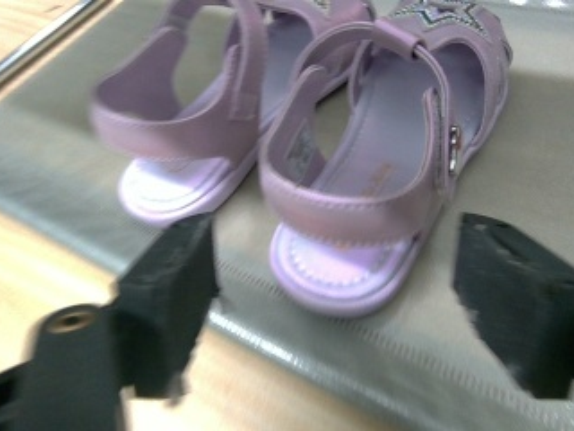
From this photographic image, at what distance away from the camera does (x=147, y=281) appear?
69 millimetres

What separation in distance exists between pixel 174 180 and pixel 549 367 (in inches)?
6.09

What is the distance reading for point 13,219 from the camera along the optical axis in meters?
0.210

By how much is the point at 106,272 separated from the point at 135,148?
0.065 meters

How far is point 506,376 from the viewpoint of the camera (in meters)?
0.124

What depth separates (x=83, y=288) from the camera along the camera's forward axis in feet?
0.584

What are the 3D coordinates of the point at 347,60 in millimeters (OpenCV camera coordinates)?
(32, -83, 207)

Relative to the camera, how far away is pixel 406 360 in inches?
5.22

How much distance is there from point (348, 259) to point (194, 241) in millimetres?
75

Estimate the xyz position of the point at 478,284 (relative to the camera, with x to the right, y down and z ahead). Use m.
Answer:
(0.043, 0.015, 0.085)

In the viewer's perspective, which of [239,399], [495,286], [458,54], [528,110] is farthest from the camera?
[528,110]

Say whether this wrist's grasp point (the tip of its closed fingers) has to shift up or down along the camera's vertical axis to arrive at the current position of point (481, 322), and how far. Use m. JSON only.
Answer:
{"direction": "down", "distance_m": 0.018}

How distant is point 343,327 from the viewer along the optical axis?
0.469 feet

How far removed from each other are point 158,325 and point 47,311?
137 mm

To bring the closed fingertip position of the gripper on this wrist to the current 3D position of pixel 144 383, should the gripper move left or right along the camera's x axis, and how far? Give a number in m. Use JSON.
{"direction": "left", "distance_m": 0.039}

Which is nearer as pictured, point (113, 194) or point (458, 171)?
point (458, 171)

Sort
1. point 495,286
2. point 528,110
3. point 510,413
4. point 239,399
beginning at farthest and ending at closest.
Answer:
point 528,110
point 239,399
point 510,413
point 495,286

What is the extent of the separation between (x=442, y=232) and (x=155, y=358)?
12.4 cm

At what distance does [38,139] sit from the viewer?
0.239m

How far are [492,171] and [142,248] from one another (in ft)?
0.521

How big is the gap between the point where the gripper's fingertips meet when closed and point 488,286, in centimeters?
4.4

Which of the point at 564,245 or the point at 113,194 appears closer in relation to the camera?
the point at 564,245

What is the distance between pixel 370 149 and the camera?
0.592ft

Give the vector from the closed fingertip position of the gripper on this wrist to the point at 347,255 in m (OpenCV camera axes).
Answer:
(0.009, 0.009, 0.034)

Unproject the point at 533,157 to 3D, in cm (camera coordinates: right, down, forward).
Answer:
(10.9, -2.6, 16.8)

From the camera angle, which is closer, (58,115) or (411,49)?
(411,49)

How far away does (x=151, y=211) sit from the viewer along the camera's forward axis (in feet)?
0.571
